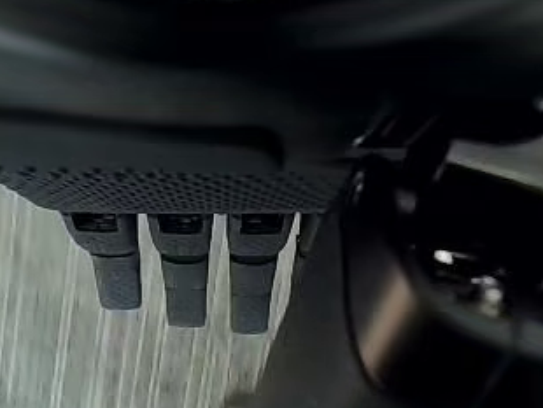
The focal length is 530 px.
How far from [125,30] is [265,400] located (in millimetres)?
49

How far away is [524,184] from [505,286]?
0.033 feet

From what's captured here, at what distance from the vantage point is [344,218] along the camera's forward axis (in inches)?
2.58

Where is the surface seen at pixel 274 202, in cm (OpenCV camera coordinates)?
(0.0, 0.0, 8.2)

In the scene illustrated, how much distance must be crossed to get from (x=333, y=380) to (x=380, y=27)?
3.6cm

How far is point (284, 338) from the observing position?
0.226 ft

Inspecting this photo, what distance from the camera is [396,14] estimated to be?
0.053 m

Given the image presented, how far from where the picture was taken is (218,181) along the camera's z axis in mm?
76

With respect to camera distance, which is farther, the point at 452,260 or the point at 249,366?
the point at 249,366

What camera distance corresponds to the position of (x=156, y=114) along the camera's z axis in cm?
6.0

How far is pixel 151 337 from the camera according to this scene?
610 mm

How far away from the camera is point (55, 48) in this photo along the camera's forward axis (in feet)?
0.171

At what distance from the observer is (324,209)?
0.260 feet

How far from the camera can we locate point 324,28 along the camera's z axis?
2.16 inches

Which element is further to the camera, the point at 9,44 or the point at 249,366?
the point at 249,366

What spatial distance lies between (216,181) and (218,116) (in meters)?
0.016

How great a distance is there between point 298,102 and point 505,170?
0.87 inches

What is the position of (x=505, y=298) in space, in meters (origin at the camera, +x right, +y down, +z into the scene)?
(0.023, 0.009, 0.053)

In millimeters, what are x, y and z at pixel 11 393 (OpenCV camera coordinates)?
(-318, 228, 599)

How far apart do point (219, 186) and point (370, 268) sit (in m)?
0.028

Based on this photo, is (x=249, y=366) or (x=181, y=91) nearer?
(x=181, y=91)
